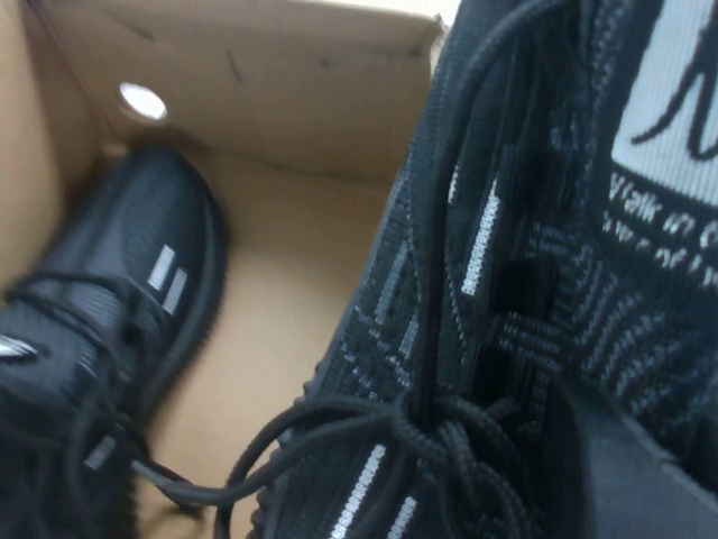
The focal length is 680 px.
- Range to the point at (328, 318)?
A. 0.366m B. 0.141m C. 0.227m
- A. 0.366m
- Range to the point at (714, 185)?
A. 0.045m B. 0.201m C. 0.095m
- C. 0.095m
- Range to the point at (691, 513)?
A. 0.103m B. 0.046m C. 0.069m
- C. 0.069m
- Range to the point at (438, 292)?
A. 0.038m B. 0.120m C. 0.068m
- B. 0.120m
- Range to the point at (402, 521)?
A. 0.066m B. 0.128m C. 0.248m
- B. 0.128m
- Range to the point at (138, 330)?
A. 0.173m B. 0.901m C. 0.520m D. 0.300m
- D. 0.300m
